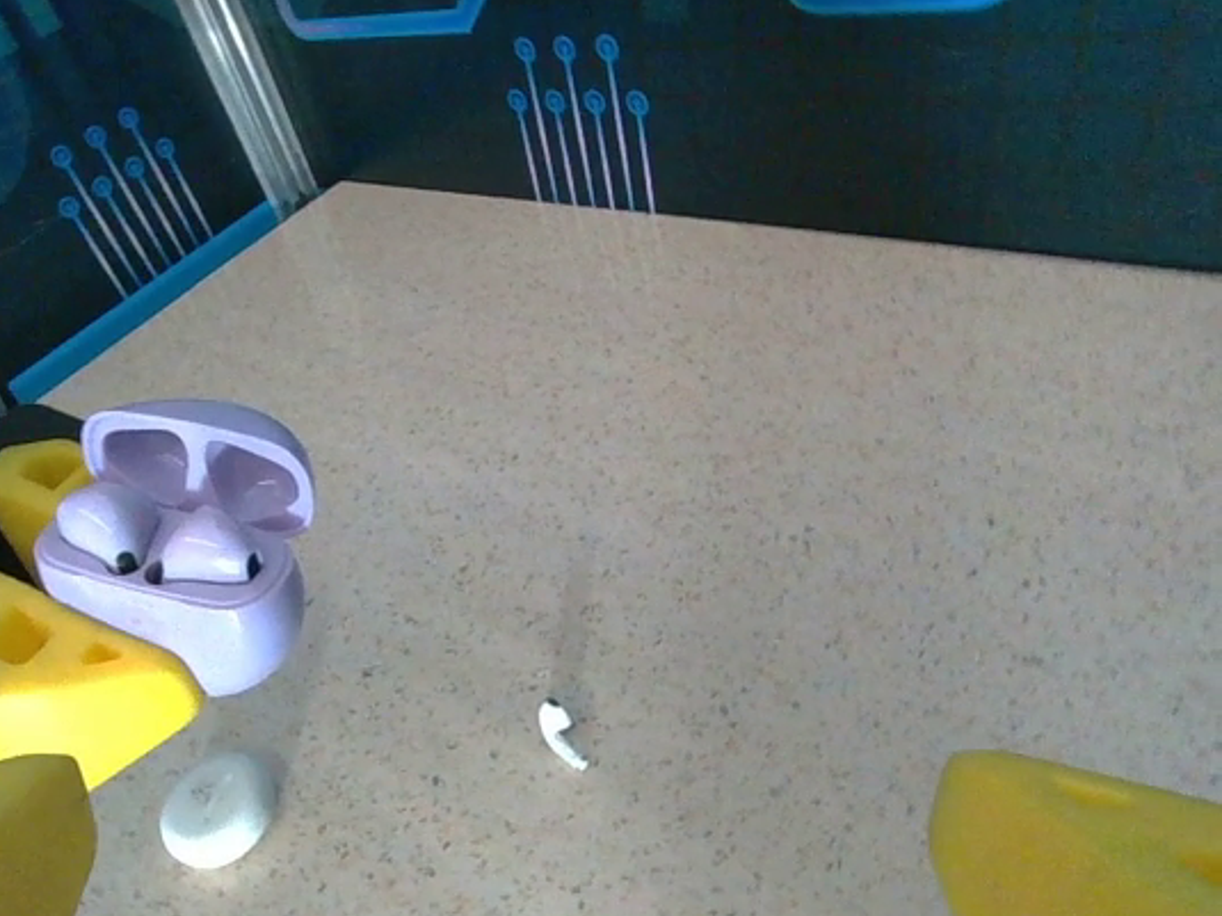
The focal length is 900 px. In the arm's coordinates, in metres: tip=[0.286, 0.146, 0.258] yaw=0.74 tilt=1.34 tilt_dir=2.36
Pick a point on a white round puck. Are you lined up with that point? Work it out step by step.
White round puck: pixel (218, 809)
Spot straight below the gripper: below the image
Error right in the image ≈ -0.176 m
Error up in the image ≈ 0.145 m
Image right, in the arm's axes = (cos(yaw), sin(yaw)) = (cos(0.74), sin(0.74)) = (0.738, 0.674)
Image up, in the arm's axes = (-sin(yaw), cos(yaw)) = (-0.674, 0.738)
Move = error right · image right + error up · image up = -0.176 · (0.738, 0.674) + 0.145 · (-0.674, 0.738) = (-0.228, -0.012) m
Goal = tip + move = (0.286, 0.146) + (-0.228, -0.012) = (0.058, 0.134) m
Distance to move = √((-0.228)² + (-0.012)²) = 0.228 m
Lined up (within 0.02 m)? 0.228 ≥ 0.02, so no
